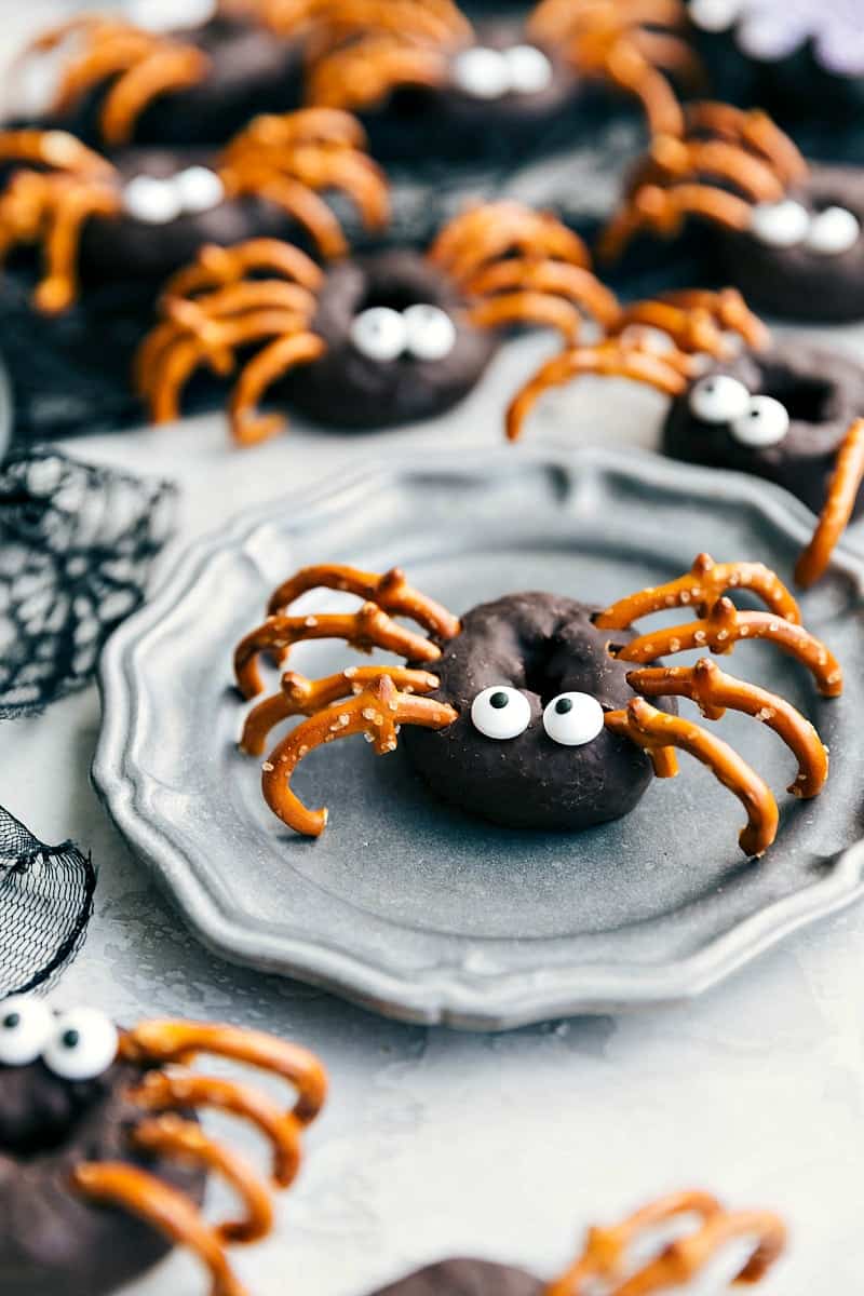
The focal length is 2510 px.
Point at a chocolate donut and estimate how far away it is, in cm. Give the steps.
Location: (530, 689)
Endpoints: (507, 596), (558, 827)
Size in pixels = √((558 - 507)² + (827 - 596)²) = 237 px
True size ≈ 5.2 cm
Distance from the camera = focal length × true size / size in pixels = 2510 × 5.2 / 237 = 55.1 cm
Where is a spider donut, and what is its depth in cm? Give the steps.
Location: (535, 694)
Endpoints: (240, 689), (836, 694)
Size in pixels = √((836 - 240)² + (694 - 689)²) = 596 px
True size ≈ 13.0 cm
Distance from the camera = focal length × true size / size in pixels = 2510 × 13.0 / 596 = 54.7 cm
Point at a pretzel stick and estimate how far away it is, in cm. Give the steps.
Location: (734, 633)
Endpoints: (623, 646), (836, 659)
Size in pixels = √((836 - 623)² + (659 - 646)²) = 213 px
True size ≈ 4.7 cm
Distance from the camera = focal length × true size / size in pixels = 2510 × 4.7 / 213 = 55.4 cm
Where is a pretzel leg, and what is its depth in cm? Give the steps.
Location: (323, 698)
Endpoints: (245, 724), (436, 676)
Size in pixels = √((436 - 245)² + (724 - 676)²) = 197 px
True size ≈ 4.3 cm
Distance from the camera = focal length × true size / size in pixels = 2510 × 4.3 / 197 = 54.8 cm
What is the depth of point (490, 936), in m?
0.531
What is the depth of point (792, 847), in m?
0.541
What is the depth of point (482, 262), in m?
0.705
